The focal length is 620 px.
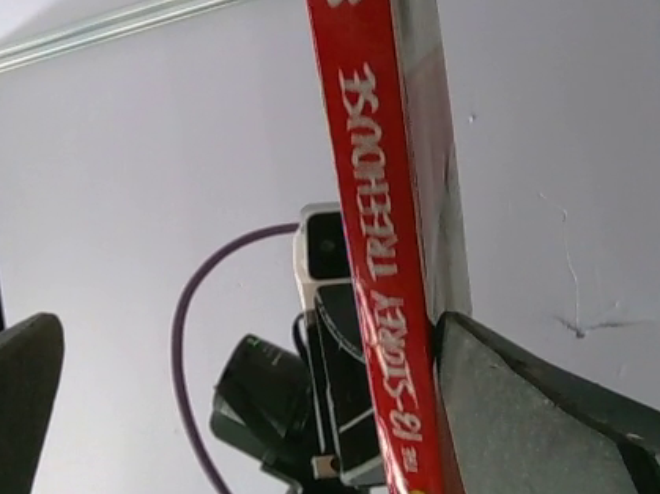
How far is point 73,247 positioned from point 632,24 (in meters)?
0.748

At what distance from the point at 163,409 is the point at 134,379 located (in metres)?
0.059

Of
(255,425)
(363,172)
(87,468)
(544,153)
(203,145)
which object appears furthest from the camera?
(87,468)

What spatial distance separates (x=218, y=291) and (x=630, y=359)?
1.595 feet

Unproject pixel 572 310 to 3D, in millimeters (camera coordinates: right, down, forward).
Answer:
(263, 70, 706)

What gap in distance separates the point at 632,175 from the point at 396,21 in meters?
0.639

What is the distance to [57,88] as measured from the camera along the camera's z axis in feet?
2.772

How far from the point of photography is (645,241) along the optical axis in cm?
67.9

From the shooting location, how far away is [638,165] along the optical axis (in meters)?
0.673

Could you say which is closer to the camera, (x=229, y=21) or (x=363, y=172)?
(x=363, y=172)

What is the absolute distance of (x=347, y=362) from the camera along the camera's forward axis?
0.303 metres

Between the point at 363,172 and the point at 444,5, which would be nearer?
the point at 363,172

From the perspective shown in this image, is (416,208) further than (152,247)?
No

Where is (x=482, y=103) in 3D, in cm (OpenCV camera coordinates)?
(16.9, -16.1, 70.8)

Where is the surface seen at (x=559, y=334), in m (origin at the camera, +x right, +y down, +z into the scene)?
(0.252, 0.096, 0.712)

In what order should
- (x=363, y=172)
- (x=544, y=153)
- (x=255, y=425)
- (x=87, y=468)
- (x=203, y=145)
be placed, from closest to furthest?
(x=363, y=172)
(x=255, y=425)
(x=544, y=153)
(x=203, y=145)
(x=87, y=468)

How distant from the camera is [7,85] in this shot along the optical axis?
86.7 centimetres

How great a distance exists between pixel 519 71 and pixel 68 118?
0.598 meters

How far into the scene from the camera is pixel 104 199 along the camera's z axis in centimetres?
84.2

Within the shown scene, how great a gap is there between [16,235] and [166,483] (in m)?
0.430

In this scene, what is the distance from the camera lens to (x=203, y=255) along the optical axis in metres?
0.811

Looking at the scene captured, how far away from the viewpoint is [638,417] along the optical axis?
0.301ft

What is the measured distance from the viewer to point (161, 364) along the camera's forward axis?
0.843 meters
